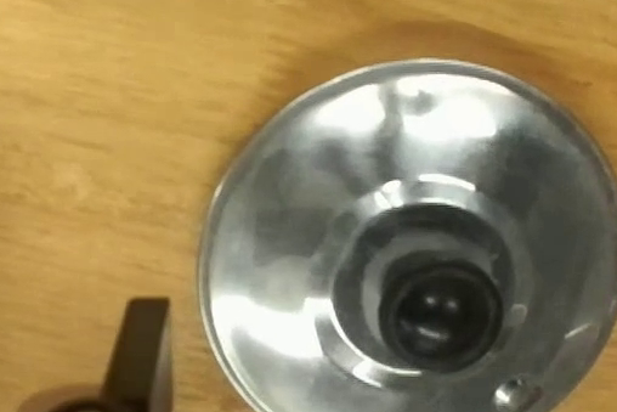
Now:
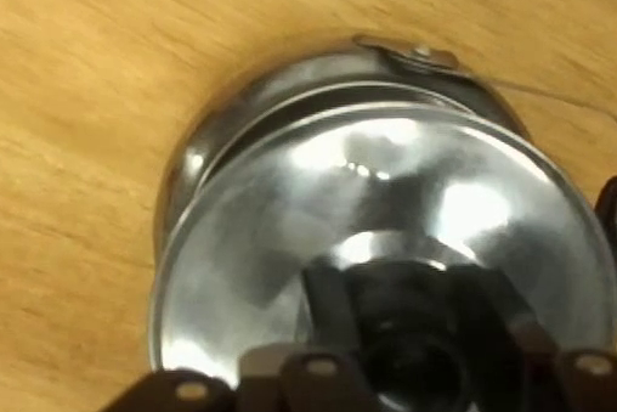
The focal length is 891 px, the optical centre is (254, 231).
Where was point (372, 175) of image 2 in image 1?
moved
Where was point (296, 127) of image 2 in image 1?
moved
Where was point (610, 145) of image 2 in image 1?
out of view
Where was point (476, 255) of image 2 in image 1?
moved
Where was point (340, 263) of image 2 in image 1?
moved
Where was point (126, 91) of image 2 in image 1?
out of view
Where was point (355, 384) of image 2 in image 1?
on the gripper
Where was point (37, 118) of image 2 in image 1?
out of view
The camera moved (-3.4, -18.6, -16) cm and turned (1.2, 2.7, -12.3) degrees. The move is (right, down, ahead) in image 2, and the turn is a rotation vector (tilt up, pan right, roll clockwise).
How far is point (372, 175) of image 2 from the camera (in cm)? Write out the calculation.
Same point in image 1: it moved, so can't triangulate
Depth: about 17.7 cm
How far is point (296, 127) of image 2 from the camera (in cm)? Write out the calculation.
Same point in image 1: it moved, so can't triangulate
Depth: about 17.7 cm
